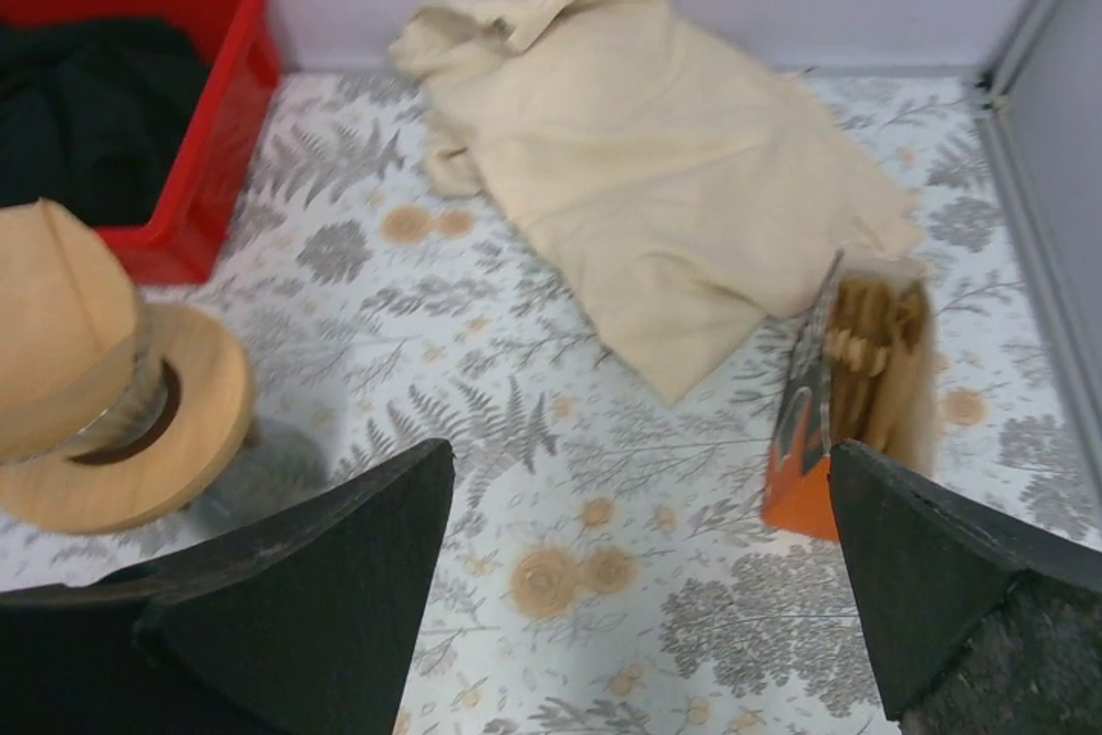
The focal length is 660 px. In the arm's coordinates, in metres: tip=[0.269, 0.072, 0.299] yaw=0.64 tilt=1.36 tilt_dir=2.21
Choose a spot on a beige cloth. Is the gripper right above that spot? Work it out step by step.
Beige cloth: pixel (675, 175)
Spot straight below the gripper: (643, 625)
Gap right in the image ~ 0.025 m
Gap up in the image ~ 0.319 m
Image right, in the arm's axes = (cos(yaw), sin(yaw)) = (cos(0.64), sin(0.64)) = (0.802, 0.597)
Image up, in the arm's axes = (-sin(yaw), cos(yaw)) = (-0.597, 0.802)
Move = gap right * image right + gap up * image up = 0.025 * (0.802, 0.597) + 0.319 * (-0.597, 0.802) = (-0.170, 0.271) m
Target = tip + move = (0.269, 0.072) + (-0.170, 0.271) = (0.099, 0.343) m
Length of the move = sqrt((-0.170)**2 + 0.271**2) = 0.320 m
Lined up (within 0.02 m)? 0.320 >= 0.02, so no
